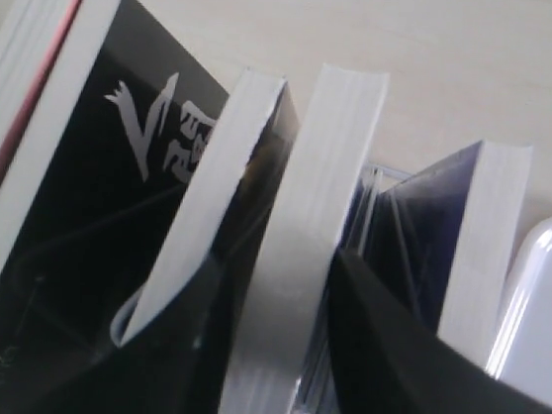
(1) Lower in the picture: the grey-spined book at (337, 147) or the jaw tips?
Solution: The jaw tips.
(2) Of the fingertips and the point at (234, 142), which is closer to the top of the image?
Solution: The point at (234, 142).
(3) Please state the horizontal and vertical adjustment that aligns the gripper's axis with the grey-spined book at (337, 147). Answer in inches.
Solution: Right: 0.5in / up: 1.3in.
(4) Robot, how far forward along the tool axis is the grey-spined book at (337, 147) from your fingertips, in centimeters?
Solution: 0.7cm.
